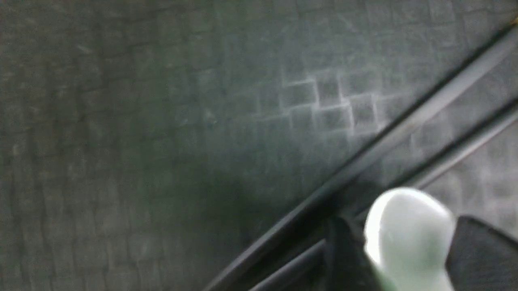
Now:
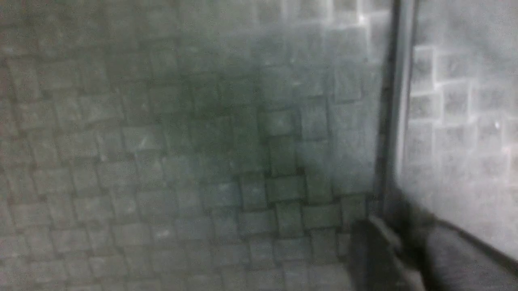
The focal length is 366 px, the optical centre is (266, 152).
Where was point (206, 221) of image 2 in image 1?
out of view
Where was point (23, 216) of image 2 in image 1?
out of view
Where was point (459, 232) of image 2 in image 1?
on the gripper
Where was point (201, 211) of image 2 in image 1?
out of view
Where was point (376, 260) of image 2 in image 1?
on the gripper
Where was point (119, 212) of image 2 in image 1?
out of view
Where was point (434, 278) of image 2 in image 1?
on the gripper
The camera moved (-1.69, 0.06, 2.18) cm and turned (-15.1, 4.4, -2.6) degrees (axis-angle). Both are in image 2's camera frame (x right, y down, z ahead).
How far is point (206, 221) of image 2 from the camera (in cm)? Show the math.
In image 1: out of view, so can't triangulate
Depth by eye ≈ 11.2 cm
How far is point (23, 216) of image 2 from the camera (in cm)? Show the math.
In image 1: out of view, so can't triangulate
Depth by eye ≈ 11.3 cm
